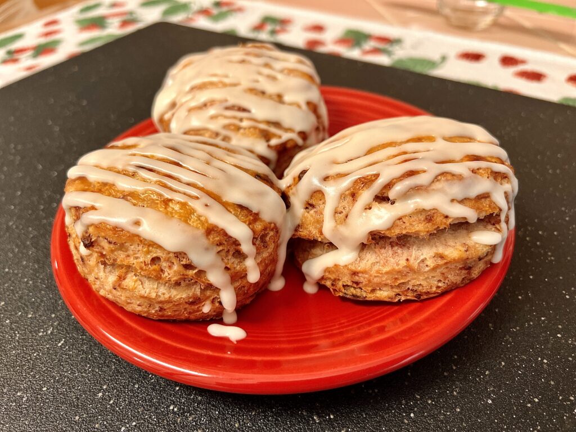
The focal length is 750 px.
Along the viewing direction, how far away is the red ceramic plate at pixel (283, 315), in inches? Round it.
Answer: The camera is 10 inches from the red ceramic plate at pixel (283, 315).
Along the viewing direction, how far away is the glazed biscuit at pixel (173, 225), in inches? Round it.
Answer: The camera is 10 inches from the glazed biscuit at pixel (173, 225).
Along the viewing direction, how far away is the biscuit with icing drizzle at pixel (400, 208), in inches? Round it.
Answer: The camera is 10 inches from the biscuit with icing drizzle at pixel (400, 208).
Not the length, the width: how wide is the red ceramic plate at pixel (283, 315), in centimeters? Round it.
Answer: Somewhere near 14 centimeters.
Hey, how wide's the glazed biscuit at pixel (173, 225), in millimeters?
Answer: The glazed biscuit at pixel (173, 225): about 72 millimeters.
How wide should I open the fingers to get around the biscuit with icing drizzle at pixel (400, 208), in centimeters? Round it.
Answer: Around 8 centimeters, I'd say.
